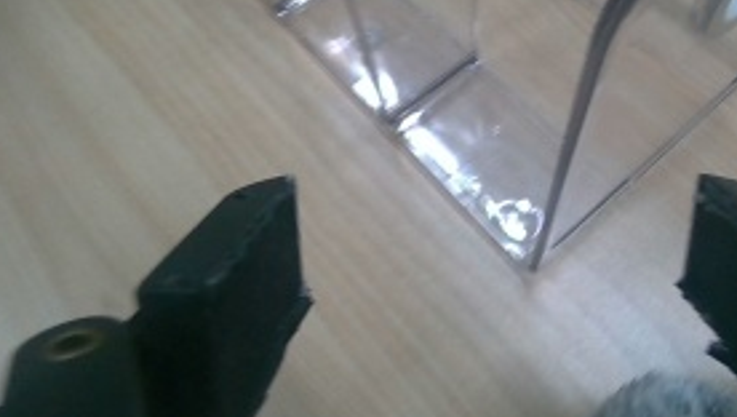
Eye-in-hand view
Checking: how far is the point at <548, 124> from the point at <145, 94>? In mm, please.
168 mm

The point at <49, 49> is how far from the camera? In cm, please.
27.7 cm

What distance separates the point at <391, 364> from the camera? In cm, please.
19.6 cm

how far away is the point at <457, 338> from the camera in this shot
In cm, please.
19.4 cm

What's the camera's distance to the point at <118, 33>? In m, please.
0.273 m

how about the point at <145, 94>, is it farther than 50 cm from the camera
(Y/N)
N

